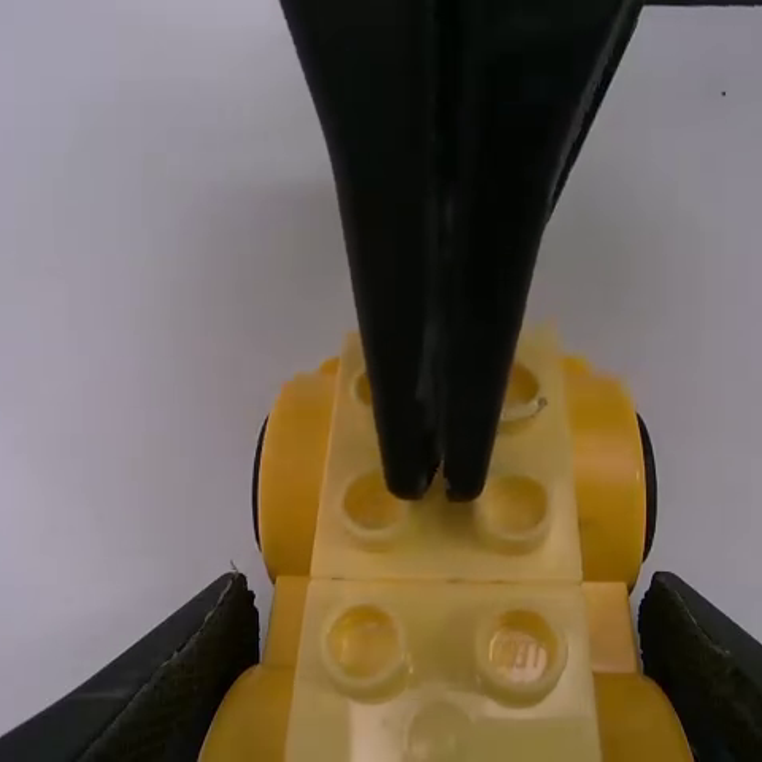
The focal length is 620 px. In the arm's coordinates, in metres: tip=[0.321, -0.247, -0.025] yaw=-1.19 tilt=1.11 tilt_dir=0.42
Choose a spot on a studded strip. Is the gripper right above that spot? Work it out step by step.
Studded strip: pixel (445, 556)
Where the gripper would land: (437, 611)
Offset right in the image ≈ 0.004 m
Offset up in the image ≈ -0.004 m
Image right, in the arm's axes = (cos(yaw), sin(yaw)) = (cos(-1.19), sin(-1.19)) = (0.372, -0.928)
Image up, in the arm's axes = (-sin(yaw), cos(yaw)) = (0.928, 0.372)
Move = offset right * image right + offset up * image up = 0.004 * (0.372, -0.928) + (-0.004) * (0.928, 0.372) = (-0.002, -0.005) m
Target = tip + move = (0.321, -0.247) + (-0.002, -0.005) = (0.319, -0.252) m
Length of the move = sqrt((-0.002)^2 + (-0.005)^2) = 0.005 m
Lined up (within 0.02 m)? 0.005 < 0.02, so yes
